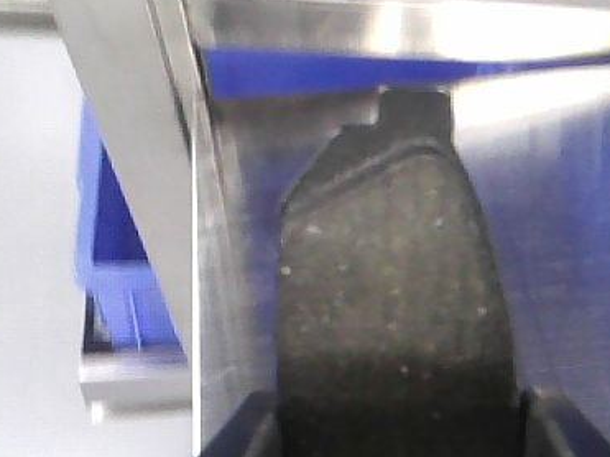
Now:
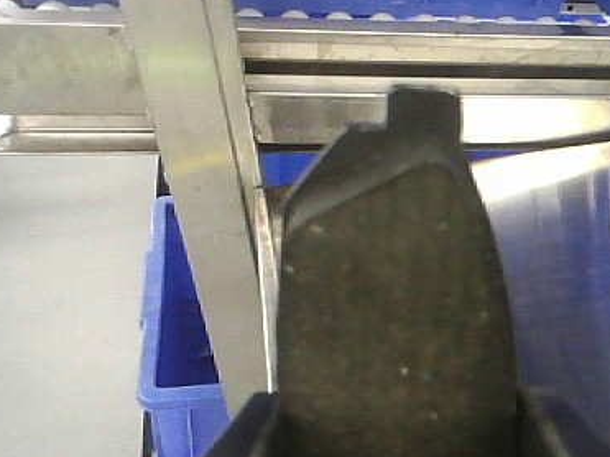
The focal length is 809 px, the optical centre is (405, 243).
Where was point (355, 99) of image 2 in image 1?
[326, 5]
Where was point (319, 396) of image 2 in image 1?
moved
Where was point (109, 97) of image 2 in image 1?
out of view
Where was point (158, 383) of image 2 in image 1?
[96, 259]
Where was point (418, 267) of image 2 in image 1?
moved
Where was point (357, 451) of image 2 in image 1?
moved
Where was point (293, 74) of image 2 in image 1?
out of view
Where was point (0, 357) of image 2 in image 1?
out of view
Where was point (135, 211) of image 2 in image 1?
out of view
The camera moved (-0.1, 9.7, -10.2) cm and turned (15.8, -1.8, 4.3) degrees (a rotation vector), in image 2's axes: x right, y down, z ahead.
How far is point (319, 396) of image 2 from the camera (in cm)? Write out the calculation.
Match in image 1: it moved, so can't triangulate
Depth: about 11.3 cm
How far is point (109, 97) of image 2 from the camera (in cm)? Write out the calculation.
Match in image 1: out of view, so can't triangulate
Depth: about 56.7 cm
